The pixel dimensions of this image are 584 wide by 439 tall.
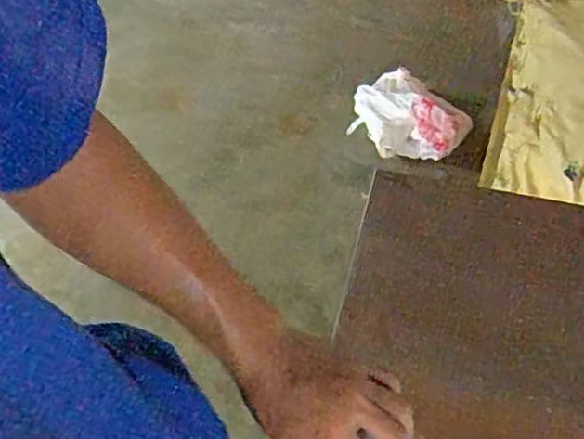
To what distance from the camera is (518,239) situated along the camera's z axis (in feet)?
2.179

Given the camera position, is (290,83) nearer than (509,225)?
No

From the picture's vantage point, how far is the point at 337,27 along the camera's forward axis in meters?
2.018

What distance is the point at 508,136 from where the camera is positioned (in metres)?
1.201

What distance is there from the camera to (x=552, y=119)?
1.075 m

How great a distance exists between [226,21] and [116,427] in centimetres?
165.7

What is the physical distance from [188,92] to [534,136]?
1038 mm

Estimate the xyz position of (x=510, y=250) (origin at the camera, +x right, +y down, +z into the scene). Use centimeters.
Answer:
(23.0, 3.2, 66.4)

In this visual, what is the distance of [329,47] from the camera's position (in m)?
2.017

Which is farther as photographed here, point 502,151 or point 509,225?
point 502,151

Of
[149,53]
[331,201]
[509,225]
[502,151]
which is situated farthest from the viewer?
[149,53]

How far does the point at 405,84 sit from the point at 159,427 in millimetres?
1255

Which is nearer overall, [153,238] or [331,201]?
[153,238]

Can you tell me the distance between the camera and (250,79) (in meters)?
1.817

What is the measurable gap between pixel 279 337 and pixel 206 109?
141.9cm

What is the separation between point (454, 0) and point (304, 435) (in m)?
1.559

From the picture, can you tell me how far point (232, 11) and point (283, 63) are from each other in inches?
9.32

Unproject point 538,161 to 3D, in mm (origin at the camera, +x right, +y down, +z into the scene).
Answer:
(448, -104, 1132)

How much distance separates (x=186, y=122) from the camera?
181.6 cm

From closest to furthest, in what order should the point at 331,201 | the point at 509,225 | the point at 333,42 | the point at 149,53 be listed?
1. the point at 509,225
2. the point at 331,201
3. the point at 149,53
4. the point at 333,42

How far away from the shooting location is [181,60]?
183.4cm

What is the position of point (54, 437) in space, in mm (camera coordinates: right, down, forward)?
(-137, 126, 400)

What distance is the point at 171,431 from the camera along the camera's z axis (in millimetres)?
443
